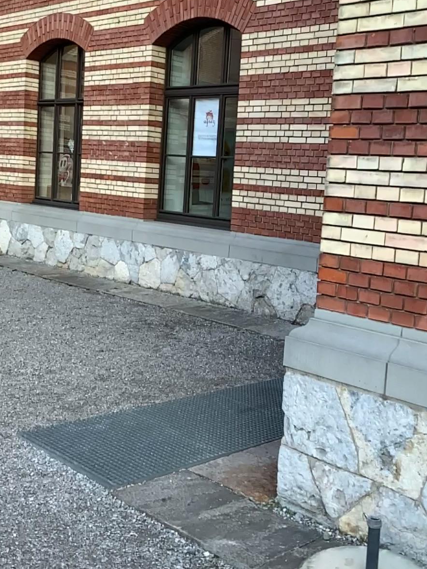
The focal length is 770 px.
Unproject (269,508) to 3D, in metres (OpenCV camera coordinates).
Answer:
(0.28, 1.10, 3.82)

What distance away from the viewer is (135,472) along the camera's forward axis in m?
4.28

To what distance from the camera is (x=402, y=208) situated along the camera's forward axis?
342 cm

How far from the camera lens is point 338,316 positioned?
372cm

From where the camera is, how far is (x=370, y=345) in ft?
11.6

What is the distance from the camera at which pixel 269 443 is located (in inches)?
191

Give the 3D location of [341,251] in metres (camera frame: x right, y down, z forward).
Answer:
(0.62, -0.16, 3.68)

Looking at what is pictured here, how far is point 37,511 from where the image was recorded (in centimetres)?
375

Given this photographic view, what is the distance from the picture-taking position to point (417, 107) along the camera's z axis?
3348 mm

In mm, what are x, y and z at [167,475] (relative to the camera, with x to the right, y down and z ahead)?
(-245, 1038, 4241)

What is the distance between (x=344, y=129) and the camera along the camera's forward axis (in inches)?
145

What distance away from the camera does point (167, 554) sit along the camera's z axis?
134 inches
